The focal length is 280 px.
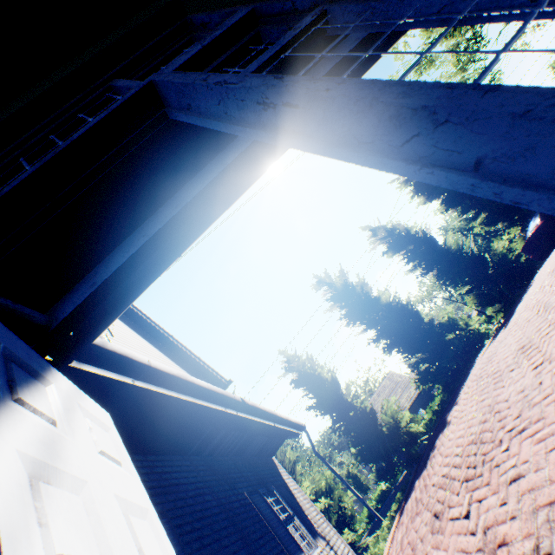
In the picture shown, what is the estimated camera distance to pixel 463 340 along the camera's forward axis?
562 inches

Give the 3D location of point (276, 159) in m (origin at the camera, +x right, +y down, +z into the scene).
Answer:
(-0.01, -1.35, 3.19)

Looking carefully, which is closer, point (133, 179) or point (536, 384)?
point (133, 179)

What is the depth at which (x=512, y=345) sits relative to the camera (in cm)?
541

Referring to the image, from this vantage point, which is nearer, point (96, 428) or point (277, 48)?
point (277, 48)

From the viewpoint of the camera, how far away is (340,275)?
19.2 m

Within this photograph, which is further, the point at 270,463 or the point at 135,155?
the point at 270,463

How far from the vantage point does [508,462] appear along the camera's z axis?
2.76m

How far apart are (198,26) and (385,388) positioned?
41.2 metres

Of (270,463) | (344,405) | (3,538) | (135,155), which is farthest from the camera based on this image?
(344,405)

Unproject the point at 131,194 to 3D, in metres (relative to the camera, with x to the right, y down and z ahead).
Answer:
(-1.33, -0.75, 2.52)

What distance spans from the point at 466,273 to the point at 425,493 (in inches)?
572

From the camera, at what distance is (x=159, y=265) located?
9.04 ft

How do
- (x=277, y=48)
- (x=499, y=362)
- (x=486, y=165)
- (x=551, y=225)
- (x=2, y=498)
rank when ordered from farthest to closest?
(x=551, y=225)
(x=499, y=362)
(x=277, y=48)
(x=2, y=498)
(x=486, y=165)

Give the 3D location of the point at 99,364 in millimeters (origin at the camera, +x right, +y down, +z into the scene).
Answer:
(-1787, 874, 2783)

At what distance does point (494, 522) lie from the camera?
2.33 metres

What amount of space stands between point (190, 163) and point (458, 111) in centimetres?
272

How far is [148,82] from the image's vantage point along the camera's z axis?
46.1 inches

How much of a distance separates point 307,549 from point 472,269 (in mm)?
15918

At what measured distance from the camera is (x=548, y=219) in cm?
1079

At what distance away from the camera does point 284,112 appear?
76cm

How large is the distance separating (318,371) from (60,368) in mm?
14837

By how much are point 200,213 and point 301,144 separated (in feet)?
7.42
